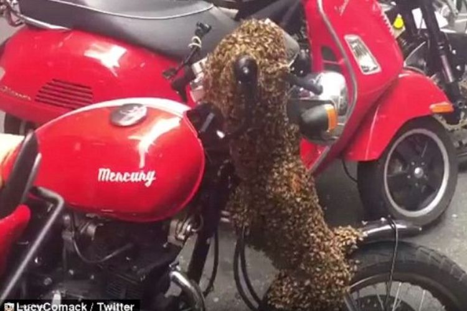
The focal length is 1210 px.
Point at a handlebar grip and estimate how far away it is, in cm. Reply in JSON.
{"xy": [304, 83], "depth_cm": 326.0}
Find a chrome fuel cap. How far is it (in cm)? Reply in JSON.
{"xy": [128, 114], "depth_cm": 343.2}
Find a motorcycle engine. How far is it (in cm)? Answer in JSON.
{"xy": [104, 261], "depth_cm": 345.5}
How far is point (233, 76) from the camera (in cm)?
314.0
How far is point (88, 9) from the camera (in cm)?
472.2
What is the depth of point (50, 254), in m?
3.50
